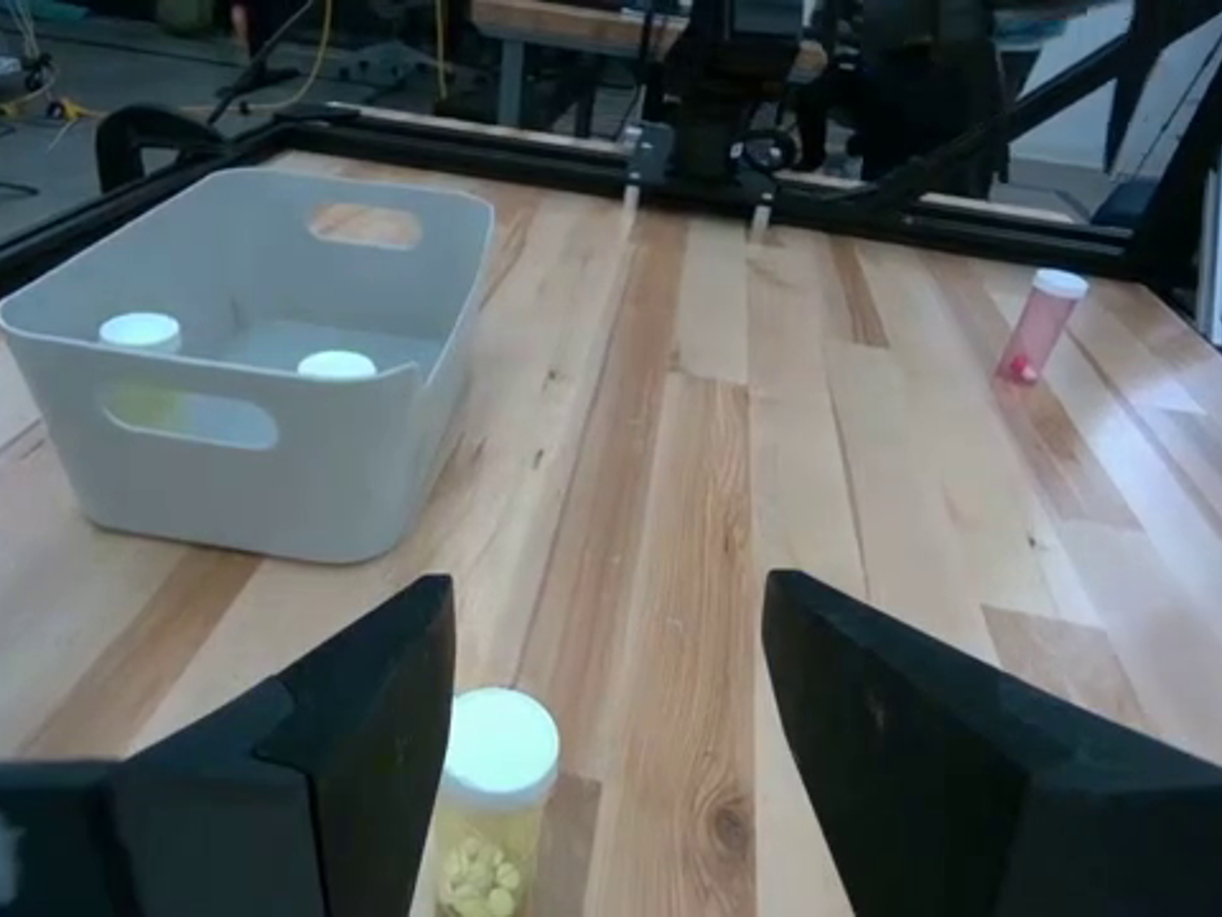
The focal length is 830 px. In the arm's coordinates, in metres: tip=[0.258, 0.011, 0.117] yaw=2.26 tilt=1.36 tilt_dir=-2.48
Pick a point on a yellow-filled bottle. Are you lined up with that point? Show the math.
Yellow-filled bottle: pixel (490, 783)
Going straight down, the gripper lands: below the image
Offset right in the image ≈ -0.013 m
Offset up in the image ≈ 0.031 m
Image right, in the arm's axes = (cos(yaw), sin(yaw)) = (cos(2.26), sin(2.26)) = (-0.636, 0.772)
Image up, in the arm's axes = (-sin(yaw), cos(yaw)) = (-0.772, -0.636)
Move = offset right × image right + offset up × image up = -0.013 × (-0.636, 0.772) + 0.031 × (-0.772, -0.636) = (-0.016, -0.030) m
New position = tip + move = (0.258, 0.011) + (-0.016, -0.030) = (0.242, -0.019) m
Distance to move = √((-0.016)² + (-0.030)²) = 0.034 m
Lined up (within 0.02 m)? 0.034 ≥ 0.02, so no
